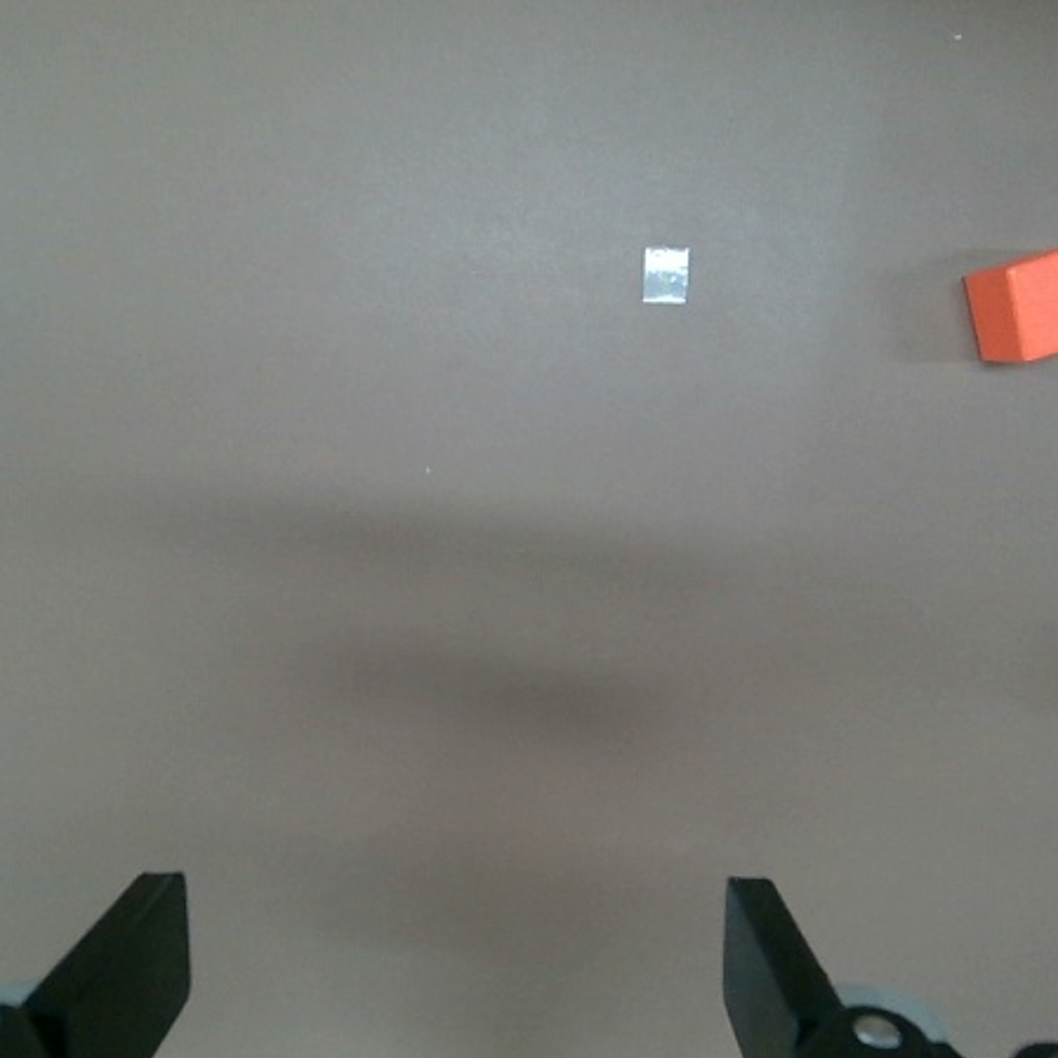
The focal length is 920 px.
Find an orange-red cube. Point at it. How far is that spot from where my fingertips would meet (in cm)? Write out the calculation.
Where the fingertips would meet: pixel (459, 897), depth ≈ 16.4 cm
Orange-red cube: pixel (1045, 305), depth ≈ 46.6 cm
Ahead = object depth - fingertip depth = 46.6 - 16.4 = 30.2 cm
Right of the fingertips ≈ 28.2 cm
Down from the fingertips ≈ -18.9 cm
Distance = √(ahead² + right² + down²) = √(30.2² + 28.2² + (-18.9)²) = 45.4 cm
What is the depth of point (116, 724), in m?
0.574
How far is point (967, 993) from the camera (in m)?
0.600
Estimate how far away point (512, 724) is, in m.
0.568
